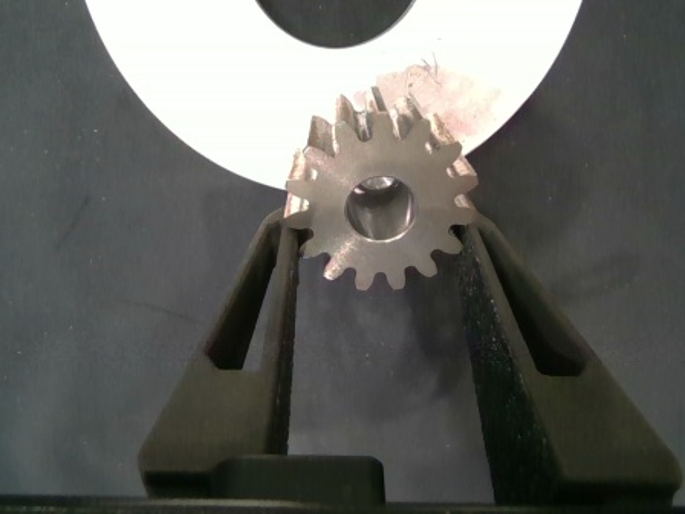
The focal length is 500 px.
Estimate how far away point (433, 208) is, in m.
0.11
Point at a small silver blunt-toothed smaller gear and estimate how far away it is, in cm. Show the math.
Location: (372, 214)
Edge pixels: (309, 256), (445, 128)
Apparent size = √((445 - 309)² + (256 - 128)²) = 187 px
Real size ≈ 4.3 cm
Distance = focal length · real size / apparent size = 500 · 4.3 / 187 = 11.5 cm
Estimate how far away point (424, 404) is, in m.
0.21
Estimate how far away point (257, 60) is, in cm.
14.4
